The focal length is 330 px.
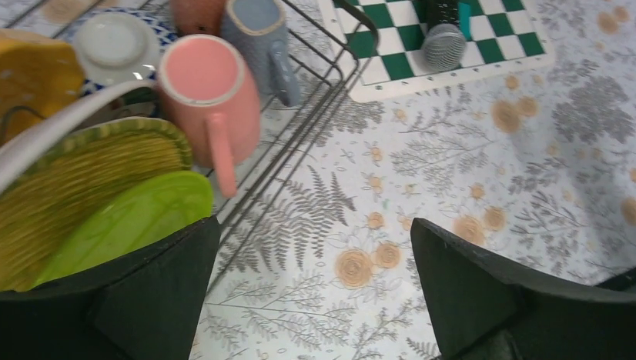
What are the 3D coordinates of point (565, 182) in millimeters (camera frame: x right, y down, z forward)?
(328, 4, 434)

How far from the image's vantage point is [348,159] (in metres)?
0.375

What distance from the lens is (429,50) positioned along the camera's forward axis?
399 mm

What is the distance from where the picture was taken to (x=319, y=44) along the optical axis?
40.1 centimetres

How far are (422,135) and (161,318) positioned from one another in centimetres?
36.6

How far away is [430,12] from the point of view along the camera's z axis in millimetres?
420

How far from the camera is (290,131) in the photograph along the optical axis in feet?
1.209

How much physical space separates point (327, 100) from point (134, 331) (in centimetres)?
33.6

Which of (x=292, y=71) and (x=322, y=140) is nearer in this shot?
(x=292, y=71)

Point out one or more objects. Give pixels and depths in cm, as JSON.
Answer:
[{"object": "lime-green plate", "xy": [132, 219], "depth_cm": 20.2}, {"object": "small bowl", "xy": [112, 41], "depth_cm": 26.9}, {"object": "green-rimmed plate", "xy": [88, 168], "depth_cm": 17.4}, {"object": "white plate", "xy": [59, 125], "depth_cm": 14.9}, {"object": "grey mug", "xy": [259, 34], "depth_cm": 26.2}, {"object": "pink mug", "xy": [209, 96], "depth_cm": 22.4}]

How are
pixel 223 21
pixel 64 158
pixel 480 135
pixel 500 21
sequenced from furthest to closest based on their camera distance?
pixel 500 21 → pixel 480 135 → pixel 223 21 → pixel 64 158

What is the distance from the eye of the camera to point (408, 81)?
41.6 centimetres

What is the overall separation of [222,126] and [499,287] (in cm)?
20.1

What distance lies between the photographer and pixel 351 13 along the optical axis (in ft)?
1.359

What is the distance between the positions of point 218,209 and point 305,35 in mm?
232

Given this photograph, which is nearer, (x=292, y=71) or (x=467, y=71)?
(x=292, y=71)

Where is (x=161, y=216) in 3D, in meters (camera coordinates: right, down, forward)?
(-0.108, 0.025, 0.226)

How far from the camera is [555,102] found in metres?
0.463
